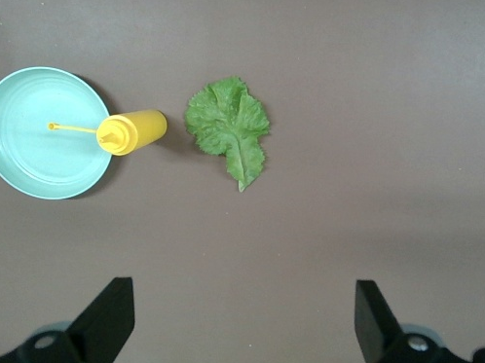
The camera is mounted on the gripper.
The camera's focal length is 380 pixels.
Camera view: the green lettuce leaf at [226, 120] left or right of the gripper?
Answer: left
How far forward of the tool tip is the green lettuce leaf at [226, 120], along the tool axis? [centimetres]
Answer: 40.9
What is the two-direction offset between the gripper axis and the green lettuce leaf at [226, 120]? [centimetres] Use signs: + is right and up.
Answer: (-5.5, 6.0)
